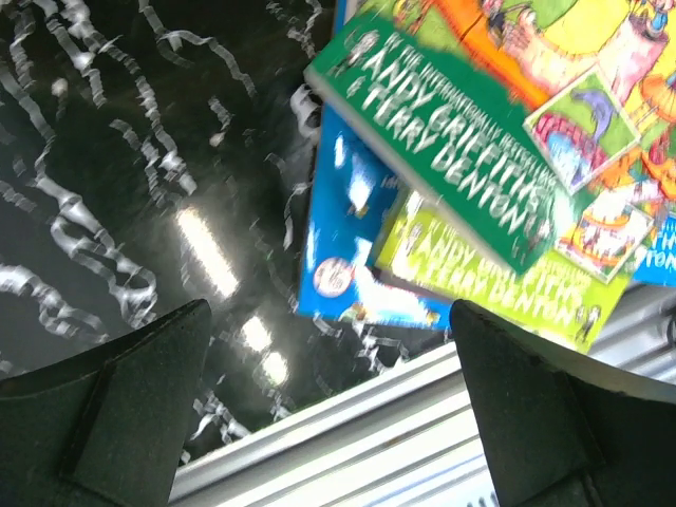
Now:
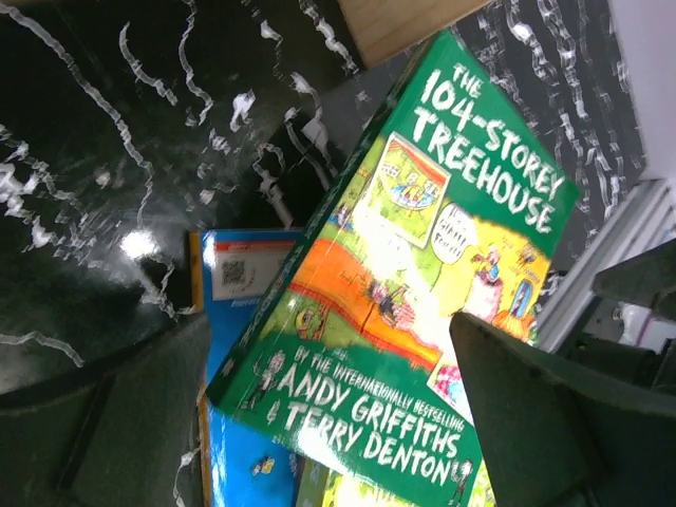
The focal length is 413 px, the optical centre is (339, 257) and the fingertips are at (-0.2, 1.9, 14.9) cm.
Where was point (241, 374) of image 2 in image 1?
[332, 43]
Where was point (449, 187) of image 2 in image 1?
out of view
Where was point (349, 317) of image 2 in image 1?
[450, 20]
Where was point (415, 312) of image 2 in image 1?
[530, 38]
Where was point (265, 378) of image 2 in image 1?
[353, 54]
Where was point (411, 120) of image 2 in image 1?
out of view
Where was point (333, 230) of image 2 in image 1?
out of view
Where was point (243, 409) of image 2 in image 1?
[327, 76]
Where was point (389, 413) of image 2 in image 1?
[469, 134]
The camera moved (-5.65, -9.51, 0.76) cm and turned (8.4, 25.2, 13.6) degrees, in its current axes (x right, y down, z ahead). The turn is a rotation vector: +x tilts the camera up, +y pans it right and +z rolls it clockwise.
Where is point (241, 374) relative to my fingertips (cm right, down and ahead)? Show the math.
In image 1: (332, 43)
Lens distortion: small
Without the rotation = (332, 43) rotated by (-8.4, -25.2, -13.6) degrees = (95, 123)
Disparity in y = 123 - 374 = -251 px
Pixels from centre = 123 - 257 = -134 px
Depth = (focal length * move down - pixels from centre * move ahead) / disparity = (413 * (-9.51) - (-134) * 0.76) / (-251) = (-3927.63 - (-101.84)) / (-251) = -3825.79 / (-251) = 15.2 cm
Right of the camera = (x - centre x) * depth / focal length = (241 - 339) * 15.2 / 413 = -3.6 cm
Down from the camera = (y - centre y) * depth / focal length = (374 - 257) * 15.2 / 413 = 4.3 cm
Offset = (right, down, depth) - fingertips = (-3.6, 4.3, 15.2) - (-0.2, 1.9, 14.9) = (-3.4, 2.4, 0.3) cm
Would the fingertips close on that exact spot? no
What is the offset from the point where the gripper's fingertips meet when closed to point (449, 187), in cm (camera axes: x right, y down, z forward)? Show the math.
In image 1: out of view, so can't triangulate
Depth by eye: about 19.6 cm
Right of the camera = (x - centre x) * depth / focal length = (449 - 339) * 19.6 / 413 = 5.2 cm
Down from the camera = (y - centre y) * depth / focal length = (187 - 257) * 19.6 / 413 = -3.3 cm
Offset = (right, down, depth) - fingertips = (5.2, -3.3, 19.6) - (-0.2, 1.9, 14.9) = (5.4, -5.2, 4.7) cm
Would the fingertips close on that exact spot? no
